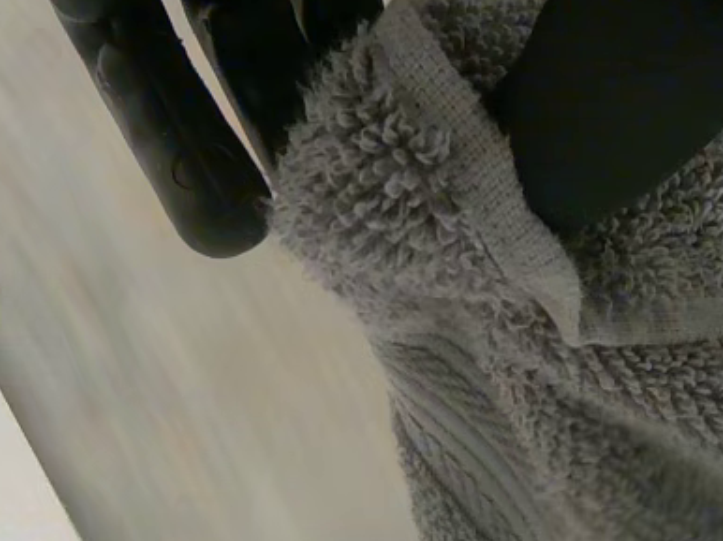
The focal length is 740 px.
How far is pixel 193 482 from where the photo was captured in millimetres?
624

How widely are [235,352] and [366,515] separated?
174 millimetres

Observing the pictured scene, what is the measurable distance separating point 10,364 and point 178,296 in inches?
5.82

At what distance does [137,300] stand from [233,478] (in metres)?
0.166

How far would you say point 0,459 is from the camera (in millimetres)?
577

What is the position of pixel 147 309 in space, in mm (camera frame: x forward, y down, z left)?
(613, 31, 172)

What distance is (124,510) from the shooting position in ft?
2.062

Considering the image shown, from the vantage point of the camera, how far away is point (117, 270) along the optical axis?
611 mm

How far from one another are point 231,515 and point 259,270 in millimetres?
206

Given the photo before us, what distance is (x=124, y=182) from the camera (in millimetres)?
604

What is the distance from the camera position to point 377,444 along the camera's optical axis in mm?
614

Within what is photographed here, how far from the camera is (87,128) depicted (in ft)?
1.974

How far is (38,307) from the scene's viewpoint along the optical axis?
24.30 inches

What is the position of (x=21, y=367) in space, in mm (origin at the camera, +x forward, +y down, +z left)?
(622, 79, 275)

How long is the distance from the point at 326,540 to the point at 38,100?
42.7 cm

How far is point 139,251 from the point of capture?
609 mm

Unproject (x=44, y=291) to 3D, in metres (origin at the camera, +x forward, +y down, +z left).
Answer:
(0.616, 0.016, 0.255)

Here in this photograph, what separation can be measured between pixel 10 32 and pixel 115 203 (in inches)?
6.17
